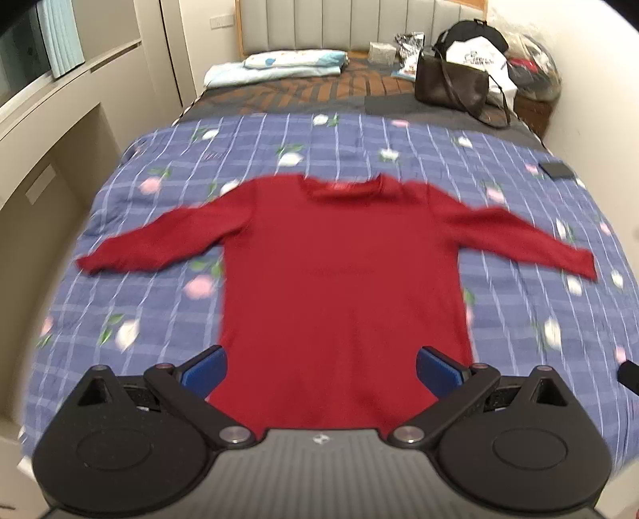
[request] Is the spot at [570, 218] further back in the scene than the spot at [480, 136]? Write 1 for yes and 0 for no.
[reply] 0
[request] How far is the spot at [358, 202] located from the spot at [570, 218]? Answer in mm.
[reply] 598 mm or so.
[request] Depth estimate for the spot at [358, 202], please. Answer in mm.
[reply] Roughly 578 mm from the viewpoint.
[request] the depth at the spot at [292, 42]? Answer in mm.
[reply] Roughly 1311 mm from the viewpoint.
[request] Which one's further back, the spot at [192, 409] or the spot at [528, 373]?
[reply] The spot at [528, 373] is farther.
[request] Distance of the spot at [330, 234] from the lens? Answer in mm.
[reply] Looks like 524 mm.
